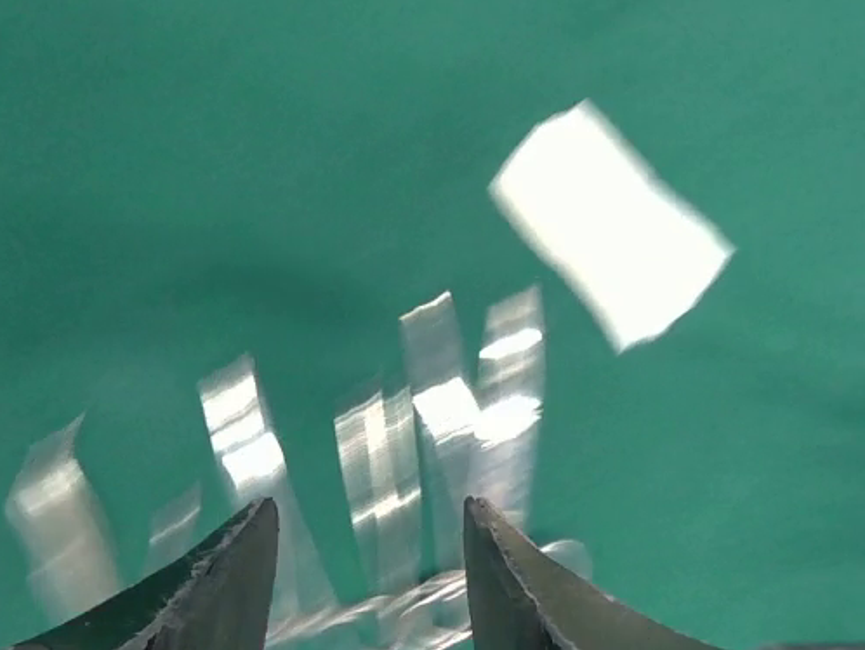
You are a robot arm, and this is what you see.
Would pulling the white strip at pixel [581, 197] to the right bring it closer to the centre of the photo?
no
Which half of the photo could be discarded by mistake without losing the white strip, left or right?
left
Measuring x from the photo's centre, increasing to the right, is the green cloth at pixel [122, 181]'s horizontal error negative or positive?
negative
